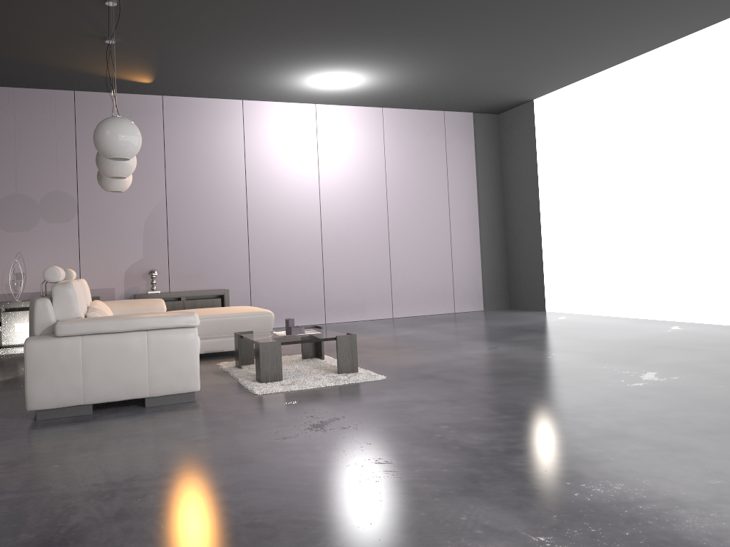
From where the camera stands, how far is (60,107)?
292 inches

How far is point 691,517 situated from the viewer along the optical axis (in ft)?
5.95

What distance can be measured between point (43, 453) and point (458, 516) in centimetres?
194

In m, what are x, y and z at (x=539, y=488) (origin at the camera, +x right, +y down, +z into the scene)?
(0.58, 0.82, 2.09)

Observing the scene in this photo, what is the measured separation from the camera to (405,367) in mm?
4646

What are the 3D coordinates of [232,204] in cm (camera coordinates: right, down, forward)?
(-171, -48, 813)

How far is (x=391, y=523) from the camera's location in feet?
6.13

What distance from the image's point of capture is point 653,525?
1775mm

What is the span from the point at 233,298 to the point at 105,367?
450 cm

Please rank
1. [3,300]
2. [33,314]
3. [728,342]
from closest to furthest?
[33,314], [728,342], [3,300]

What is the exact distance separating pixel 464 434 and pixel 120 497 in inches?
56.0

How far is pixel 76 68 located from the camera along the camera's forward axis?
668 centimetres

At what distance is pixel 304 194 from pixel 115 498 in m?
6.49

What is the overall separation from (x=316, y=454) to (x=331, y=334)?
205 centimetres

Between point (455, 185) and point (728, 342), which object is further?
point (455, 185)

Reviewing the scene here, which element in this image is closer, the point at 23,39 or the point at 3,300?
the point at 23,39

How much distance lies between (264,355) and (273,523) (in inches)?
92.4

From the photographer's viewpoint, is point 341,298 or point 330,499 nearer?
point 330,499

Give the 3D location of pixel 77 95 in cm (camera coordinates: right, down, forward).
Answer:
(-342, -174, 750)

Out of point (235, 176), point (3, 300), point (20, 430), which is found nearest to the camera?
point (20, 430)

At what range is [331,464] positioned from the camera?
96.7 inches

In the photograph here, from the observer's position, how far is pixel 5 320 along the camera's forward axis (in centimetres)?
673

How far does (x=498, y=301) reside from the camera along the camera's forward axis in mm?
9590
